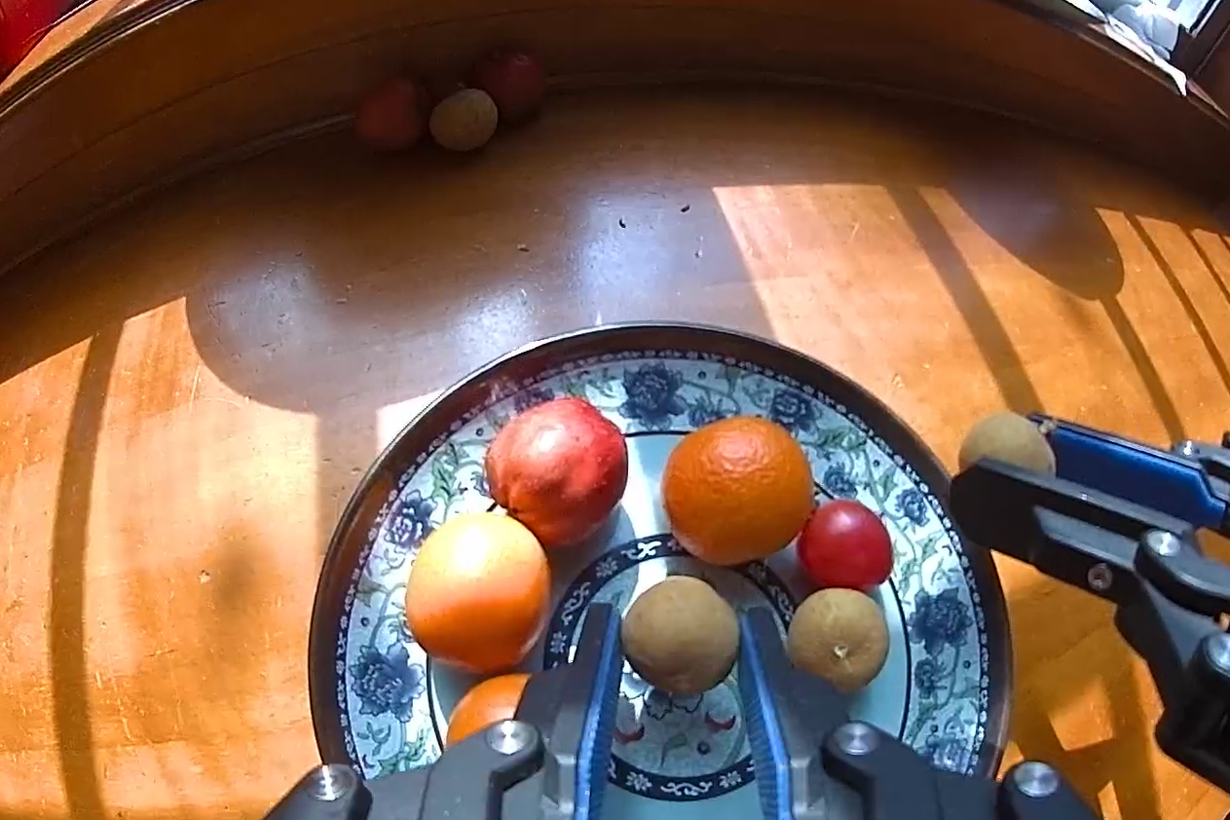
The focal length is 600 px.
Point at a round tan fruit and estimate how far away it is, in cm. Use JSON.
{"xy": [679, 629], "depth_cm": 11.0}
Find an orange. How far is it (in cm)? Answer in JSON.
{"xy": [738, 493], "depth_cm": 13.0}
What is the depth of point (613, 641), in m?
0.108
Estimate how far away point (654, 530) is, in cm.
15.5
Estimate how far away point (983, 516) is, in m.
0.110
